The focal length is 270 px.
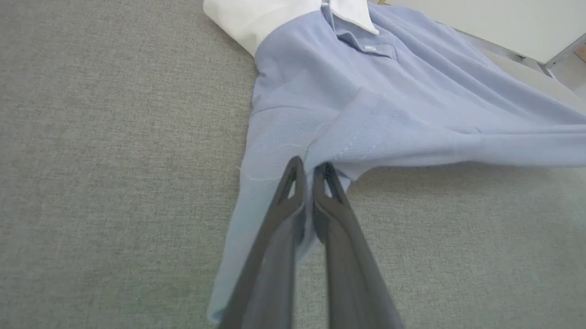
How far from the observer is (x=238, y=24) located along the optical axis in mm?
210

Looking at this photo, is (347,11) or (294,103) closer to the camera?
(294,103)

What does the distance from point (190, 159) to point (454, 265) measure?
0.693ft

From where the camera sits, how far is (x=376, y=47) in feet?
0.834

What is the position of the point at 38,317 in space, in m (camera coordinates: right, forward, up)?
(-0.119, 0.124, -0.072)

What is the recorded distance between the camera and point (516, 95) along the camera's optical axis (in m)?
0.299

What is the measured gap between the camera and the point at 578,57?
6.419 feet

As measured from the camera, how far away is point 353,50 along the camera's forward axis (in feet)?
0.795

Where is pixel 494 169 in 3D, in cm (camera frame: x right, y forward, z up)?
(20.9, 26.5, -0.5)

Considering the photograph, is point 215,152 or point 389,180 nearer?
point 215,152

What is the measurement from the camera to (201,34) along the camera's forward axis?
0.221 meters

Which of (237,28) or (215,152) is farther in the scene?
(237,28)

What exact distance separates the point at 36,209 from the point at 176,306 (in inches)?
3.55

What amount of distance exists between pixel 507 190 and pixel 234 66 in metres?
0.289

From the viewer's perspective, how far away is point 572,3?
992mm

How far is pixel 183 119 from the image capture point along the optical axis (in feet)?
0.598

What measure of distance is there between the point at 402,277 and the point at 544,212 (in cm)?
20.6
